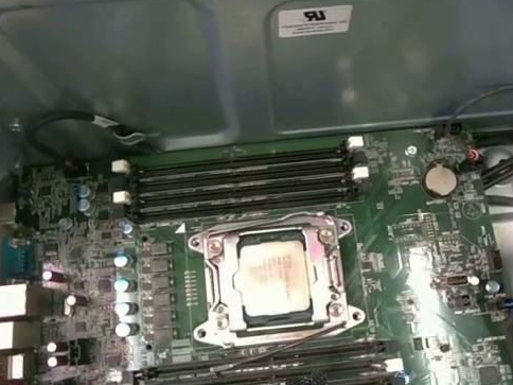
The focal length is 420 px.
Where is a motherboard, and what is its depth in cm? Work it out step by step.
Location: (181, 265)
Edge pixels: (39, 332), (504, 290)
Size in pixels = √((504 - 39)² + (332 - 290)²) = 467 px
True size ≈ 28.6 cm
Distance from the camera = focal length · true size / size in pixels = 420 · 28.6 / 467 = 25.7 cm
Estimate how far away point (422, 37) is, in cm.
19.2
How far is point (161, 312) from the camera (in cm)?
24.9
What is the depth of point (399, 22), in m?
0.180
